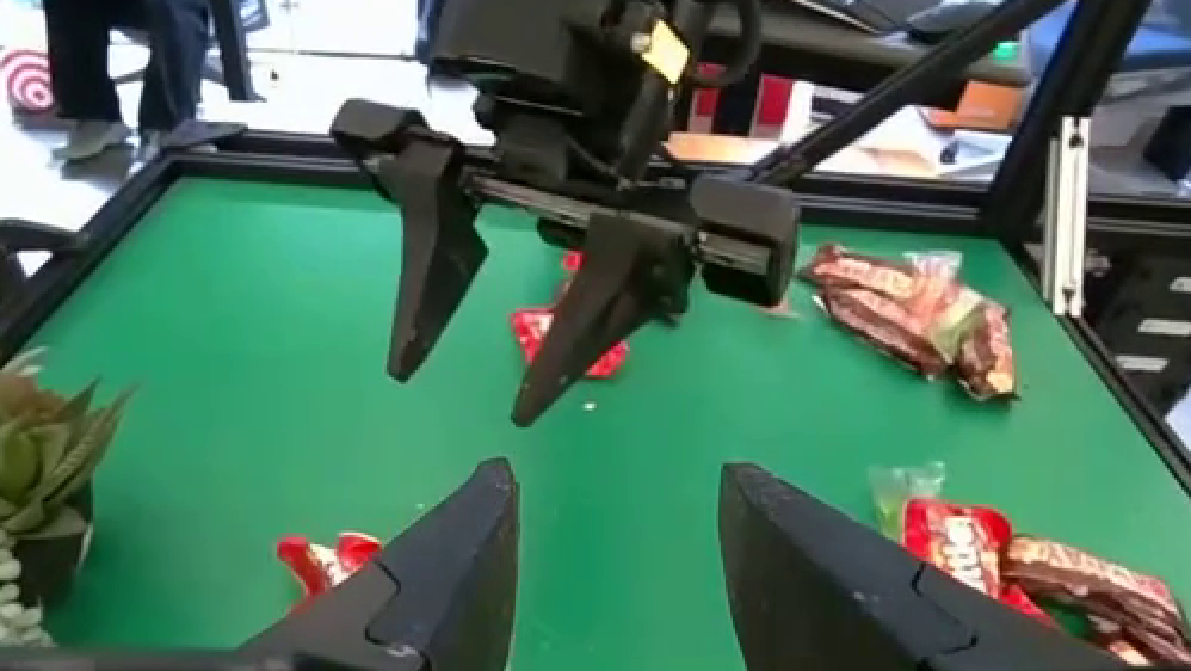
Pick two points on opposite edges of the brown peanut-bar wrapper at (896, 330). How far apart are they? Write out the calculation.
Physical span ≈ 9.4 cm
Edge pixels: (829, 289), (947, 362)
Span in pixels = sqrt((947 - 829)^2 + (362 - 289)^2) = 139 px
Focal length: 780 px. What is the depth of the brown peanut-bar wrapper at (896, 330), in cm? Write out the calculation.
Depth = focal length * physical span / span in pixels = 780 * 9.4 / 139 = 52.7 cm
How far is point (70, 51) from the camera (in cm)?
227.3
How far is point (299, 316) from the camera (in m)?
0.530
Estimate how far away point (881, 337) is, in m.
0.520
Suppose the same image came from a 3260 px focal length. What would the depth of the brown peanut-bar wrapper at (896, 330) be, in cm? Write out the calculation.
Depth = focal length * physical span / span in pixels = 3260 * 9.4 / 139 = 220.5 cm
